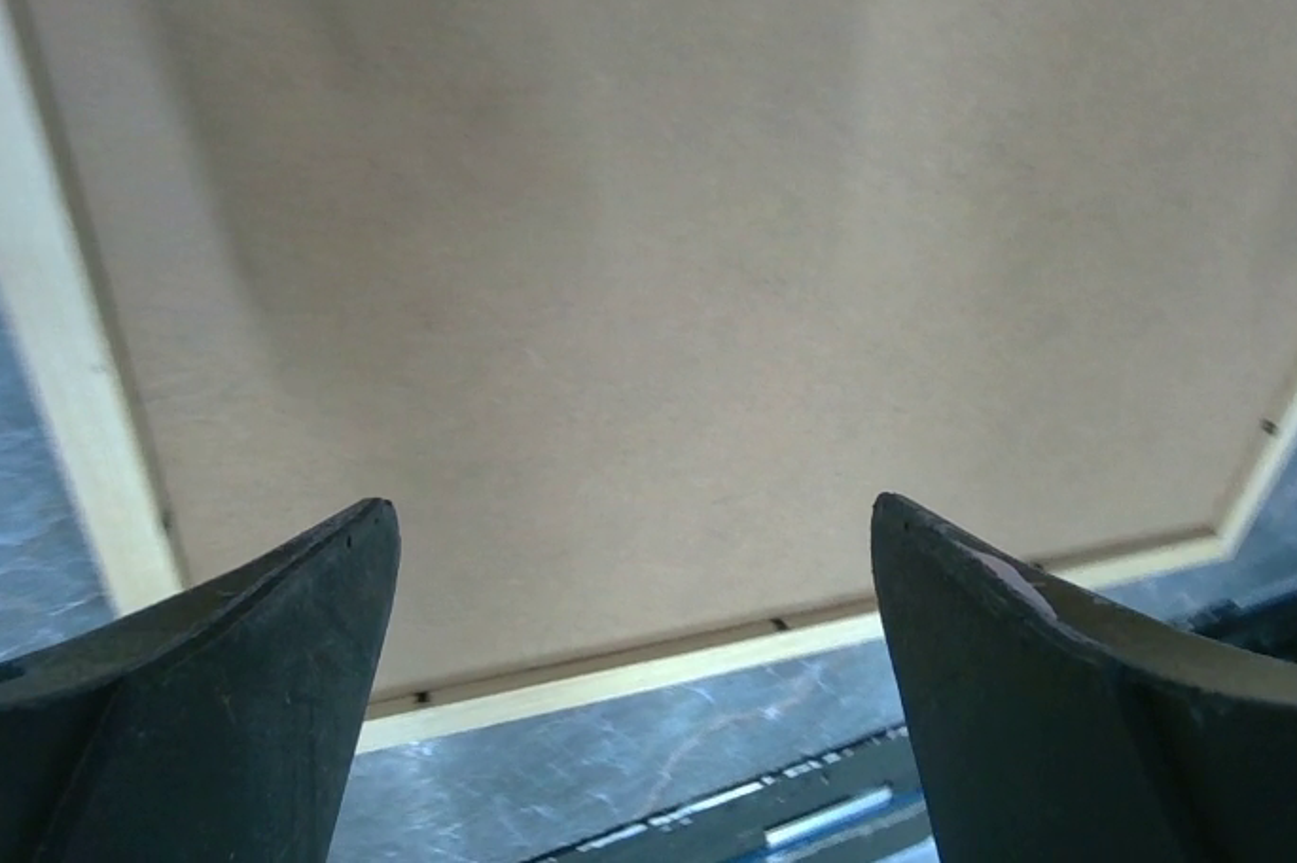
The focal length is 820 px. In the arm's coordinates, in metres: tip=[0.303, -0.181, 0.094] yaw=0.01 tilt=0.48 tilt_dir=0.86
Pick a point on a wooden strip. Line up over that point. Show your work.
Wooden strip: at (129, 549)
Where the gripper would land: (537, 344)
Gap right in the image ≈ -0.105 m
Gap up in the image ≈ -0.039 m
Image right, in the arm's axes = (cos(yaw), sin(yaw)) = (cos(0.01), sin(0.01)) = (1.000, 0.010)
Image up, in the arm's axes = (-sin(yaw), cos(yaw)) = (-0.010, 1.000)
Move = gap right × image right + gap up × image up = -0.105 × (1.000, 0.010) + (-0.039) × (-0.010, 1.000) = (-0.105, -0.040) m
New position = tip + move = (0.303, -0.181) + (-0.105, -0.040) = (0.198, -0.221) m
Distance to move = √((-0.105)² + (-0.040)²) = 0.112 m
Lined up already (within 0.02 m)? 0.112 ≥ 0.02, so no
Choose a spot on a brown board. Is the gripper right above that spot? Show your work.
Brown board: at (625, 256)
Where the gripper would land: (537, 344)
Gap right in the image ≈ 0.023 m
Gap up in the image ≈ 0.021 m
Image right, in the arm's axes = (cos(yaw), sin(yaw)) = (cos(0.01), sin(0.01)) = (1.000, 0.010)
Image up, in the arm's axes = (-sin(yaw), cos(yaw)) = (-0.010, 1.000)
Move = gap right × image right + gap up × image up = 0.023 × (1.000, 0.010) + 0.021 × (-0.010, 1.000) = (0.023, 0.021) m
New position = tip + move = (0.303, -0.181) + (0.023, 0.021) = (0.326, -0.160) m
Distance to move = √(0.023² + 0.021²) = 0.031 m
Lined up (within 0.02 m)? 0.031 ≥ 0.02, so no
